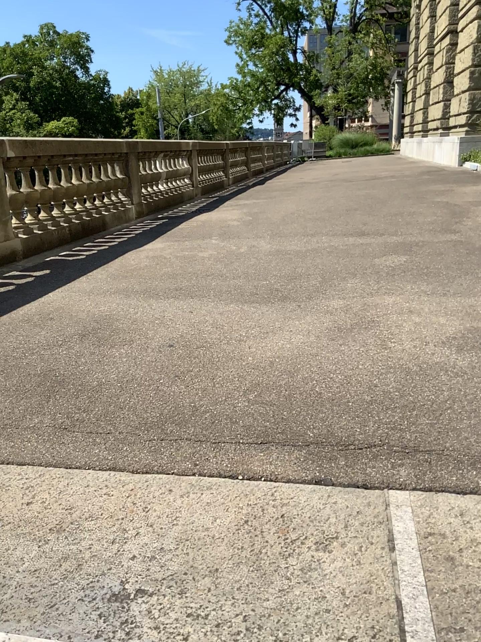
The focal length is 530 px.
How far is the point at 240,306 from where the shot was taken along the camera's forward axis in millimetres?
3213

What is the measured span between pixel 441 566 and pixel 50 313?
2704 millimetres

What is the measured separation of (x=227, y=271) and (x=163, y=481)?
107 inches

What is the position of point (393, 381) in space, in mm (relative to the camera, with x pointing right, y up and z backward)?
(610, -266, -2113)

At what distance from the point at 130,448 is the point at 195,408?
333 mm

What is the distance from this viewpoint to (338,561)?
1.22m

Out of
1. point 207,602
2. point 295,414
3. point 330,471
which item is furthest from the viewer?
point 295,414

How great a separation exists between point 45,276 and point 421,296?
9.70 feet

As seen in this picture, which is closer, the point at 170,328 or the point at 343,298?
the point at 170,328

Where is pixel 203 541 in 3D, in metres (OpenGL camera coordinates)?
(-0.09, -0.56, -1.30)

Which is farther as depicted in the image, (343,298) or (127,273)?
(127,273)

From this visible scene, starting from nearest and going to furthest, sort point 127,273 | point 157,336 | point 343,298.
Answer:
point 157,336 → point 343,298 → point 127,273

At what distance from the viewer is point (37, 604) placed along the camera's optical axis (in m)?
1.14

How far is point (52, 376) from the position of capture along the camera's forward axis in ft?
7.67

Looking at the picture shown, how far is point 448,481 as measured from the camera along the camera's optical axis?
1.46 m

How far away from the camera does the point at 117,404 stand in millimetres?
2049

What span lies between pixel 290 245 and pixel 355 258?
82 centimetres

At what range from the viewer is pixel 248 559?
124 centimetres

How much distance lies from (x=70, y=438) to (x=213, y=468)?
54 centimetres

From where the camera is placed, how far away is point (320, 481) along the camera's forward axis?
4.94ft

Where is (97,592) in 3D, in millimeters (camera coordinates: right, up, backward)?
(-311, -609, -1169)

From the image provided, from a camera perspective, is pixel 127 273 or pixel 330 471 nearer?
pixel 330 471

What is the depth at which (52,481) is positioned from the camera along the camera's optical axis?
5.15 ft
